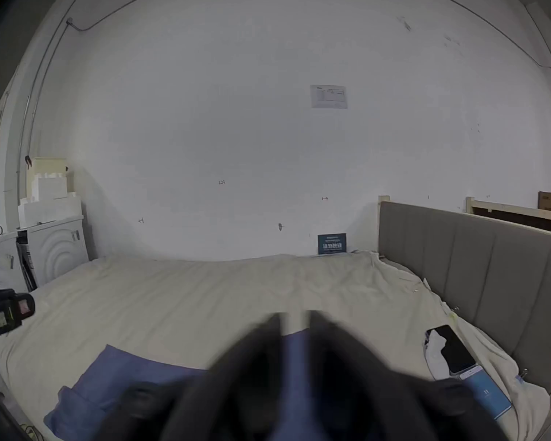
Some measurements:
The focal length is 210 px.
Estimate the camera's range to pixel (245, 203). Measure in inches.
around 47.7 inches
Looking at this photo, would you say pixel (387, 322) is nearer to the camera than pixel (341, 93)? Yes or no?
yes
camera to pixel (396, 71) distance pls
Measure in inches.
around 39.8 inches
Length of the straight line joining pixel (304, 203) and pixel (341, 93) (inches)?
around 28.8 inches
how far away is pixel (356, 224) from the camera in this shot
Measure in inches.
around 46.7 inches
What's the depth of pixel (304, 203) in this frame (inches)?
around 46.9 inches
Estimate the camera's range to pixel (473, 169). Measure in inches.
around 41.6 inches
